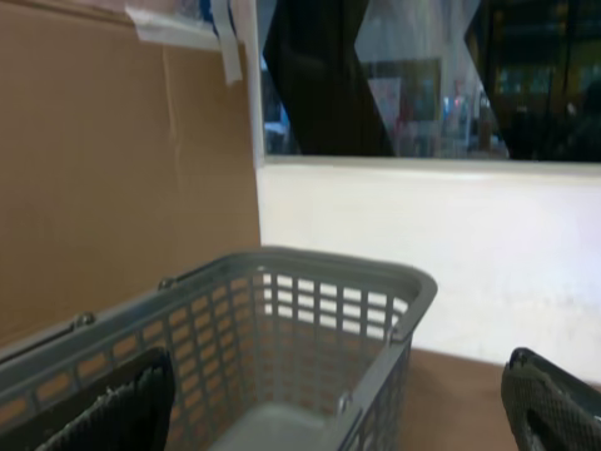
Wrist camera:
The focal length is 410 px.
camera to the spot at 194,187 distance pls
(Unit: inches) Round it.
I'd estimate 29in.
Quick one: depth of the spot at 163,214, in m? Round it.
0.67m.
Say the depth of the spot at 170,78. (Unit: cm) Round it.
Maybe 66cm.
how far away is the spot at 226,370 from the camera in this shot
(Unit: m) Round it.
The spot at 226,370 sits about 0.58m away.
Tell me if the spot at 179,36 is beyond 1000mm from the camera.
no
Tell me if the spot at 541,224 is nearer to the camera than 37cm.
no
